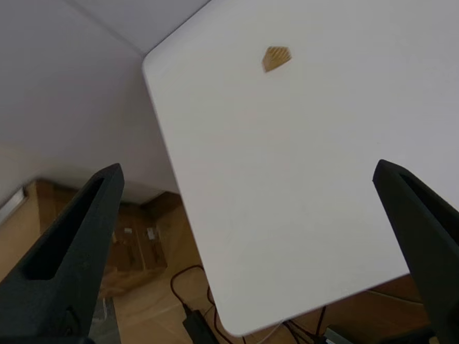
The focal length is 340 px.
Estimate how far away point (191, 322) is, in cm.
136.9
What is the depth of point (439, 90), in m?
0.431
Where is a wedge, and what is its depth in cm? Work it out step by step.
Position in the image: (276, 59)
Endpoints: (262, 62), (289, 50)
Span in pixels = sqrt((289 - 262)^2 + (62 - 50)^2) = 30 px
Real span: about 4.9 cm
Distance = focal length * real span / span in pixels = 340 * 4.9 / 30 = 55.5 cm
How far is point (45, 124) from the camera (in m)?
0.823
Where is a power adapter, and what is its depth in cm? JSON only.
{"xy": [202, 329], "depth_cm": 134.3}
